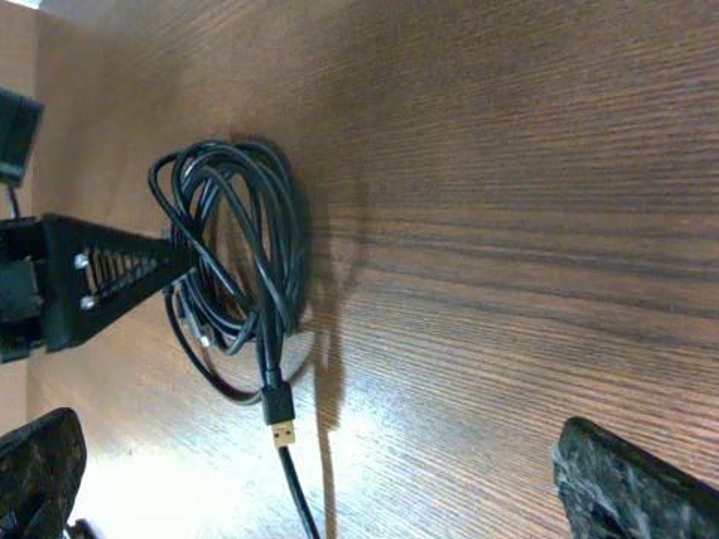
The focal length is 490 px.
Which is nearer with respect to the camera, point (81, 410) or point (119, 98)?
point (119, 98)

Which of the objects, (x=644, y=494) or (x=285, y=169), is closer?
(x=644, y=494)

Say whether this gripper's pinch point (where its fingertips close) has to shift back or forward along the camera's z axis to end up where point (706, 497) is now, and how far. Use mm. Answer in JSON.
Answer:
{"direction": "back", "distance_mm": 27}

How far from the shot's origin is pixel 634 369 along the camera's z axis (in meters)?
0.150

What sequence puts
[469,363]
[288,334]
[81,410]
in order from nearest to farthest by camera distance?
[469,363], [288,334], [81,410]

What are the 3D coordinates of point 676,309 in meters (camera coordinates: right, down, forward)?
(0.089, 0.011, 0.142)

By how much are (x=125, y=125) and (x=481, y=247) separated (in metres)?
0.422

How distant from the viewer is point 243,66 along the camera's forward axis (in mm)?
309

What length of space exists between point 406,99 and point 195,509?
1.058 feet

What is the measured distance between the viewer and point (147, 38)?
432 mm

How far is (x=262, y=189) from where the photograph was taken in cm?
26.8

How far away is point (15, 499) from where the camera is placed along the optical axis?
7.0 cm

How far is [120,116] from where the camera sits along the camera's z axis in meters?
0.481

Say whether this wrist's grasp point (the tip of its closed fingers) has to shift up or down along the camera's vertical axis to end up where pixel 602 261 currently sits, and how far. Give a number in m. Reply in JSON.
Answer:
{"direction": "up", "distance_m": 0.037}

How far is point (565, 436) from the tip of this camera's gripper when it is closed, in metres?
0.047

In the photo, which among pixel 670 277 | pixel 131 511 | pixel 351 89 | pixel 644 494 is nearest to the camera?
pixel 644 494

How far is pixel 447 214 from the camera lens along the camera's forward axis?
7.77 inches

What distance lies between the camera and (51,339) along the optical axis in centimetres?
22.5

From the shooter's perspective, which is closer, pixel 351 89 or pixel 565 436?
pixel 565 436

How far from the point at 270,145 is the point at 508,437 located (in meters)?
0.202

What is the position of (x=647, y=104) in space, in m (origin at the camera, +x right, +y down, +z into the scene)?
(0.084, -0.049, 0.148)

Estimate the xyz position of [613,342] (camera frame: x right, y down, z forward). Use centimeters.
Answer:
(7.7, 2.2, 15.4)

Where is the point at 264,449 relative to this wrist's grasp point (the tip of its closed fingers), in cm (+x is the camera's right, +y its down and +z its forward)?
(-5.0, 7.4, 19.4)

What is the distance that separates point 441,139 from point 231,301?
177mm

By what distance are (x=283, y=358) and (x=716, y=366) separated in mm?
198

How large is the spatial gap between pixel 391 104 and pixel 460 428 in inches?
5.55

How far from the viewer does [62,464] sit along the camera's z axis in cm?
8.3
